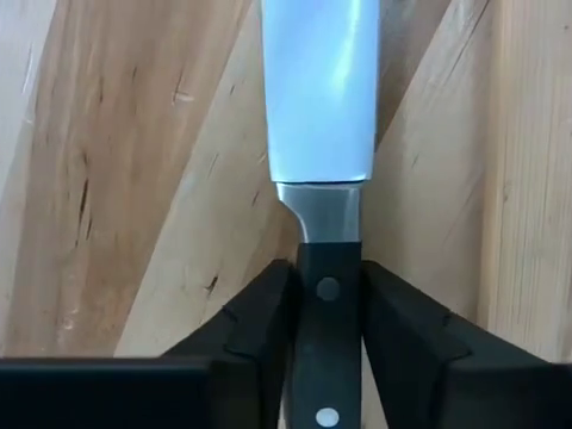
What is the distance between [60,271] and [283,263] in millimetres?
58

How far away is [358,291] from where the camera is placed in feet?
0.292

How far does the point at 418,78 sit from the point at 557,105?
0.031m

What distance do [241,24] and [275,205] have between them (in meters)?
0.040

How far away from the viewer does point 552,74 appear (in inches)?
3.22

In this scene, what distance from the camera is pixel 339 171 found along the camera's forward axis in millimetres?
84

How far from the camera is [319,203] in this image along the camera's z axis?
0.283 ft

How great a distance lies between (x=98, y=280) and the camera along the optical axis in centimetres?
10.0

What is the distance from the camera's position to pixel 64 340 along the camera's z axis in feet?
0.345

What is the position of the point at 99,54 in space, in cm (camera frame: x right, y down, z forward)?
(-4.1, -3.5, 8.5)

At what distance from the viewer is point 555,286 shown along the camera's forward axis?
9.5 centimetres

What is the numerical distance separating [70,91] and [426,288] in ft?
0.316

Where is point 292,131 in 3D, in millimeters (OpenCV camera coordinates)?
(1, -18, 84)

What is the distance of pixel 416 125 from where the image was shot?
3.39 inches
